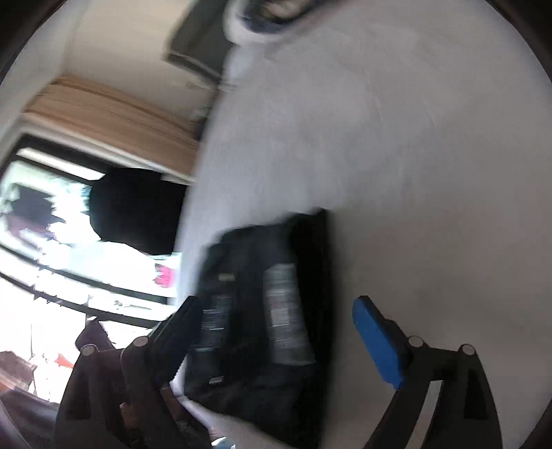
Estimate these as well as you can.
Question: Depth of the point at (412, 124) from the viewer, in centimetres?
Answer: 21.5 centimetres or so.

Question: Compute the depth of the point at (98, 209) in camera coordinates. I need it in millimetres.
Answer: 994 millimetres, roughly.

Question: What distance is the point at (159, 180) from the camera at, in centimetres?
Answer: 130.0 centimetres or so.

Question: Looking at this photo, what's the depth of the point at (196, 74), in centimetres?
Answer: About 154.2 centimetres from the camera.

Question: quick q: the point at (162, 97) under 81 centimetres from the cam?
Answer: No.

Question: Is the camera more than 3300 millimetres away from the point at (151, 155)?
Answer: No.

